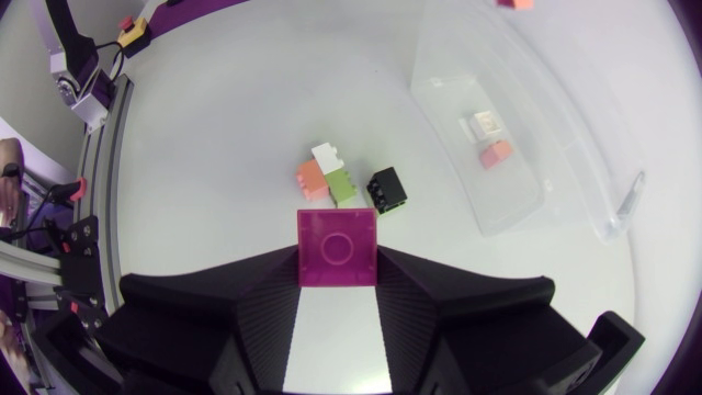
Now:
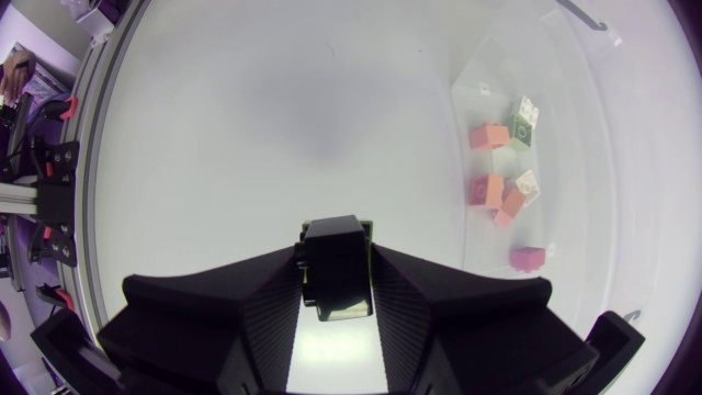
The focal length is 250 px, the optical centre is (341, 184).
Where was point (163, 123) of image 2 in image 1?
[180, 184]
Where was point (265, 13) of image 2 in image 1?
[244, 77]
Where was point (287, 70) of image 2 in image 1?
[279, 115]
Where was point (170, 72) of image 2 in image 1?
[174, 142]
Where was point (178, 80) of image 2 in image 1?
[184, 146]
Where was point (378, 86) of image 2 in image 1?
[354, 106]
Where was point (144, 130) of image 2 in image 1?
[161, 195]
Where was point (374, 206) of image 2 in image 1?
hidden
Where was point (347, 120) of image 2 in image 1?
[339, 138]
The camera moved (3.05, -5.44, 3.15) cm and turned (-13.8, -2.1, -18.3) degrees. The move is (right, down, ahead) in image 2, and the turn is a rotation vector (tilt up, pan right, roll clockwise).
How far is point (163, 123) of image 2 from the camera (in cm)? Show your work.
Match in image 1: (180, 184)
Lens distortion: too large to triangulate
Depth ≈ 22.4 cm
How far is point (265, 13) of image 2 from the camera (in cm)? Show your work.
Match in image 1: (244, 77)
Lens distortion: too large to triangulate
Depth ≈ 24.6 cm
